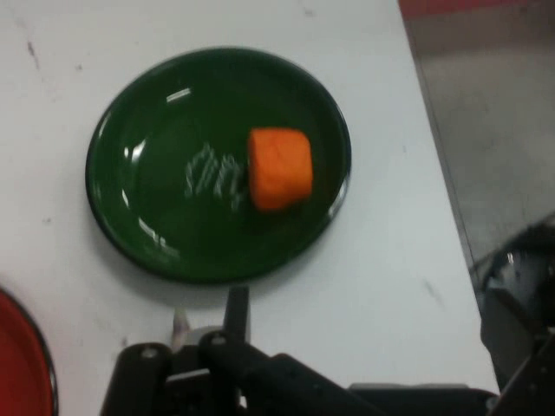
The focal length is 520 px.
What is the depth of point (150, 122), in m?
0.464
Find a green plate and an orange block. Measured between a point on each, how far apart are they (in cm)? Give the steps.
Green plate: pixel (146, 182), depth ≈ 44.6 cm
Orange block: pixel (279, 168), depth ≈ 39.6 cm
Difference in the image plane ≈ 11.3 cm
Depth difference = 44.6 − 39.6 = 5.0 cm
Distance = √(difference in the image plane² + depth difference²) = √(11.3² + 5.0²) = 12.4 cm
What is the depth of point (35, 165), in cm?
46.6
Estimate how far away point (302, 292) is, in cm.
41.0
